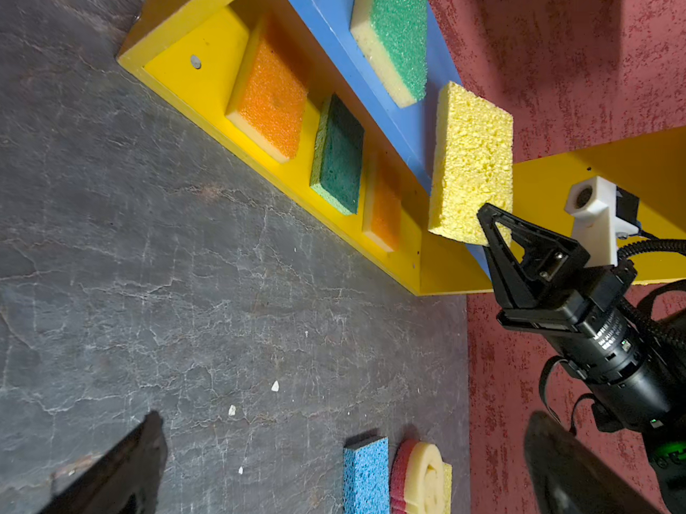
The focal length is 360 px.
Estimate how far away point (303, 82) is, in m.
0.362
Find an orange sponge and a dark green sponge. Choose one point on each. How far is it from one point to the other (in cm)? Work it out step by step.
Orange sponge: at (269, 94), depth: about 31.8 cm
Dark green sponge: at (340, 132), depth: about 41.4 cm
Offset in the image plane: about 6.2 cm
Depth offset = 41.4 - 31.8 = 9.6 cm
Straight-line distance = sqrt(offset in the image plane^2 + depth offset^2) = sqrt(6.2^2 + 9.6^2) = 11.4 cm
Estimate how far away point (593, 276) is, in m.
0.262
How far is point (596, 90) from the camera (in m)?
0.612
